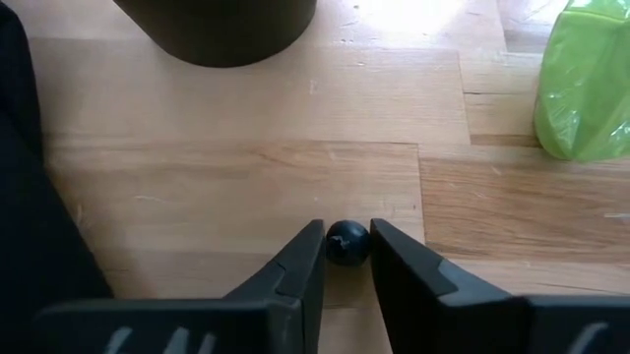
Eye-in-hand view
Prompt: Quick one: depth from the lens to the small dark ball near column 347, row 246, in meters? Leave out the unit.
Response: 0.102

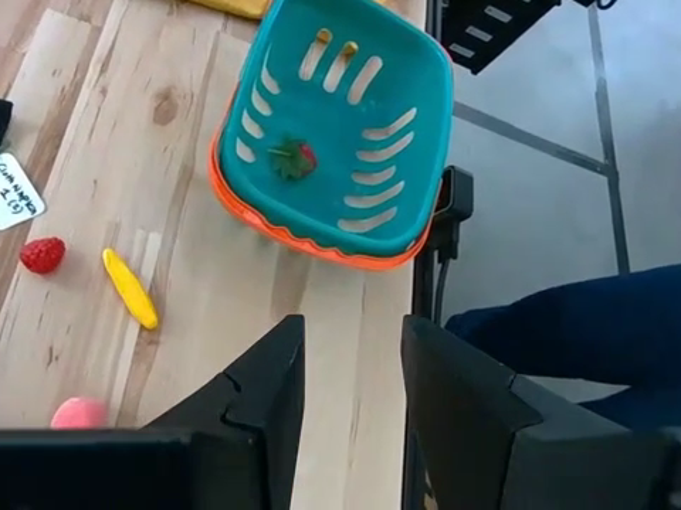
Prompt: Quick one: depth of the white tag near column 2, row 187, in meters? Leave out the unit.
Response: 0.311

